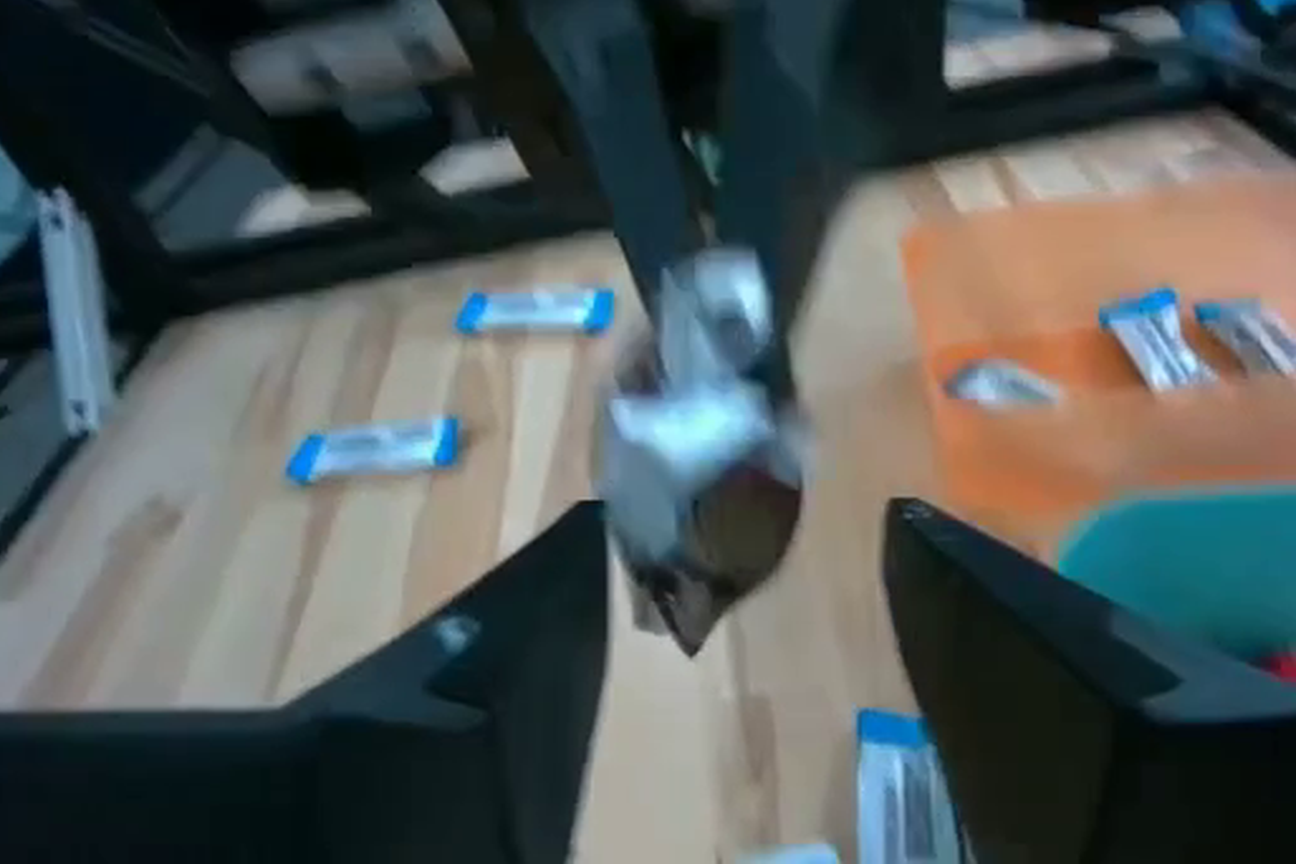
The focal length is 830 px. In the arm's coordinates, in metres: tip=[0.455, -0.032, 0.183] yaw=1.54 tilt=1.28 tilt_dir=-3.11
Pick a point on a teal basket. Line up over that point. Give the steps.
Teal basket: pixel (1264, 569)
Going straight down, the gripper lands at: (771, 546)
Gap right in the image ≈ 0.131 m
Gap up in the image ≈ 0.082 m (measured parallel to the ground, though from here the point appears below the landing spot)
Image right, in the arm's axes = (cos(yaw), sin(yaw)) = (cos(1.54), sin(1.54)) = (0.031, 1.000)
Image up, in the arm's axes = (-sin(yaw), cos(yaw)) = (-1.000, 0.031)
Move = gap right × image right + gap up × image up = 0.131 × (0.031, 1.000) + 0.082 × (-1.000, 0.031) = (-0.078, 0.134) m
Goal = tip + move = (0.455, -0.032) + (-0.078, 0.134) = (0.377, 0.102) m
Distance to move = √((-0.078)² + 0.134²) = 0.155 m
Lined up already (within 0.02 m)? 0.155 ≥ 0.02, so no
